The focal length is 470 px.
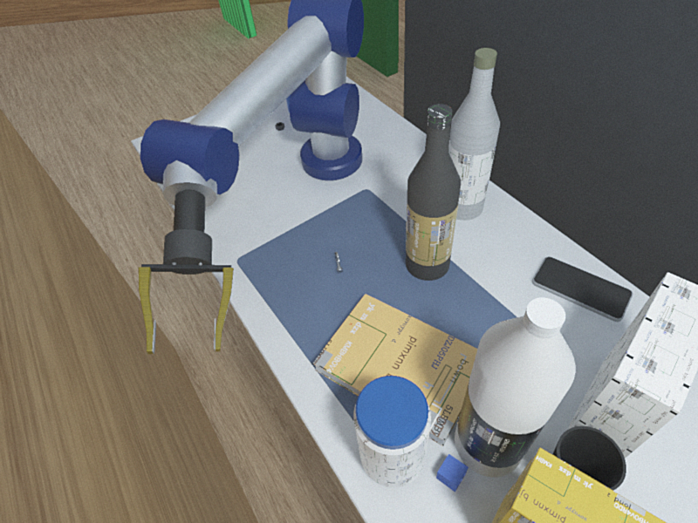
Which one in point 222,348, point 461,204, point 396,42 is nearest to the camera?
point 461,204

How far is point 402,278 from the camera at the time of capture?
806 millimetres

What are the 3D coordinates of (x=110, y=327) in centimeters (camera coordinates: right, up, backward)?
(-41.9, -11.6, -83.4)

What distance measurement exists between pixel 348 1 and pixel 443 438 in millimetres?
697

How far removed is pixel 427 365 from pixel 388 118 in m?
0.645

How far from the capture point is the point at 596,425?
522 millimetres

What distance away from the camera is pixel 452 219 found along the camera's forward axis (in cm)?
70.0

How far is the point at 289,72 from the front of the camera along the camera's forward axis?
771 millimetres

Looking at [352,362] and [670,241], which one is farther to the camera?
[670,241]

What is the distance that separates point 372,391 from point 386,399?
1.8 cm

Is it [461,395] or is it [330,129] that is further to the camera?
[330,129]

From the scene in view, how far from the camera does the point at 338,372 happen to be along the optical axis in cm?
68.0

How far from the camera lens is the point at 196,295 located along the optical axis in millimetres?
1856

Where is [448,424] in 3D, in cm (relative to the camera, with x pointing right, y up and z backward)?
(13.0, -21.3, -62.1)

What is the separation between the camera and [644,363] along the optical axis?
0.456 meters

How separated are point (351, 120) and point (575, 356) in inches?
22.41

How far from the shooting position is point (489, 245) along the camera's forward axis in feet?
2.758
